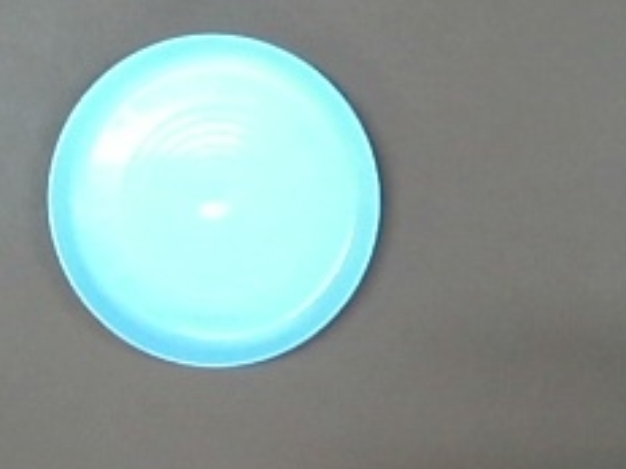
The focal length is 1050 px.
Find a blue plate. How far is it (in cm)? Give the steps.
Position in the image: (211, 184)
Edges: (49, 200), (379, 200)
Apparent size = 379 - 49 = 330 px
Physical size ≈ 18.4 cm
Depth = focal length * physical size / apparent size = 1050 * 18.4 / 330 = 58.5 cm
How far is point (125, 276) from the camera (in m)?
0.600
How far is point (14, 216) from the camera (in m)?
0.601
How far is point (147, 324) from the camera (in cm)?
60.1
